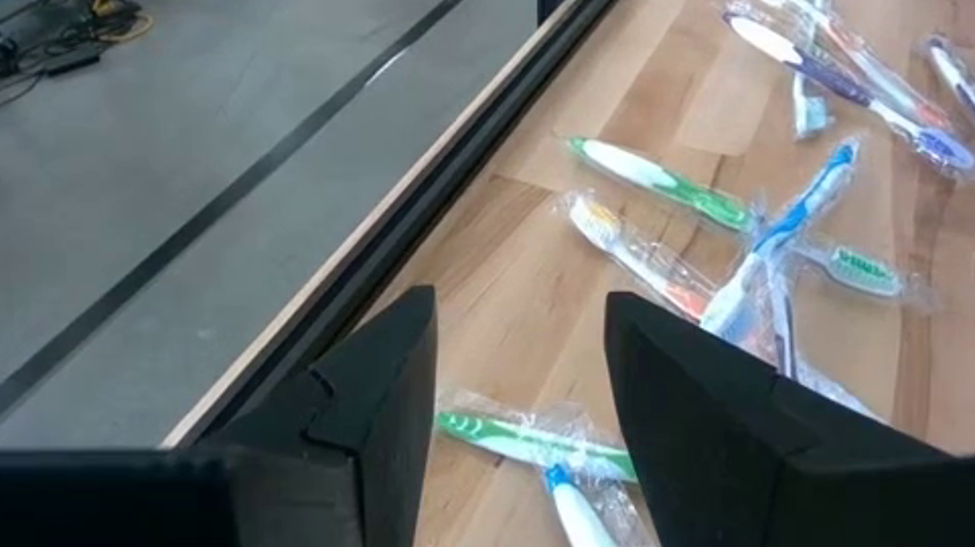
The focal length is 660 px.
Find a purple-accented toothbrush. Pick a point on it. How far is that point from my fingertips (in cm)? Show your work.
Where the fingertips would meet: pixel (522, 315), depth ≈ 11.0 cm
Purple-accented toothbrush: pixel (935, 144), depth ≈ 36.5 cm
Forward = object depth - fingertip depth = 36.5 - 11.0 = 25.5 cm
Right of the fingertips ≈ 25.6 cm
Down from the fingertips ≈ -5.0 cm
Distance = sqrt(forward^2 + right^2 + down^2) = sqrt(25.5^2 + 25.6^2 + (-5.0)^2) = 36.5 cm
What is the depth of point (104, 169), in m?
1.946
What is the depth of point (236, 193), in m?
1.790
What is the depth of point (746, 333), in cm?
28.0
